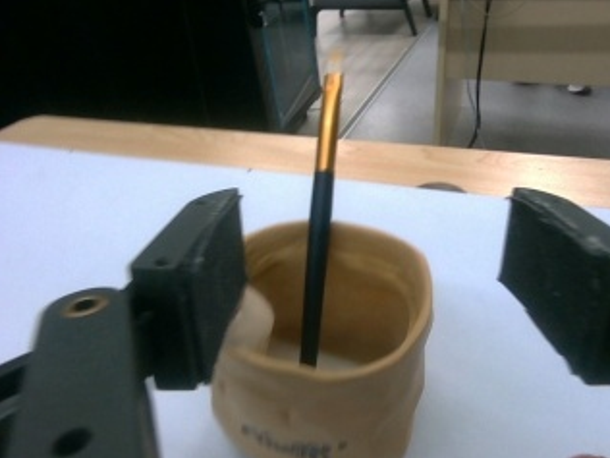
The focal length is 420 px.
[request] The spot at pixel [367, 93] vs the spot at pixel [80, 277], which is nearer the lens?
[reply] The spot at pixel [80, 277]
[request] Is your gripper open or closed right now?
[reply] It's open
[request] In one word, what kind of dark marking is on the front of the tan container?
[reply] Lettering
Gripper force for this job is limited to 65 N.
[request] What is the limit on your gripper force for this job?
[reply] 65 N
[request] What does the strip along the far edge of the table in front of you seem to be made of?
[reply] Light-coloured wood
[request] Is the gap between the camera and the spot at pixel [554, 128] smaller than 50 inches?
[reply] No
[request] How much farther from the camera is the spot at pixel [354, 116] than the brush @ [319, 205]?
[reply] About 73 inches
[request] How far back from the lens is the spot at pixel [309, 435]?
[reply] About 5 inches
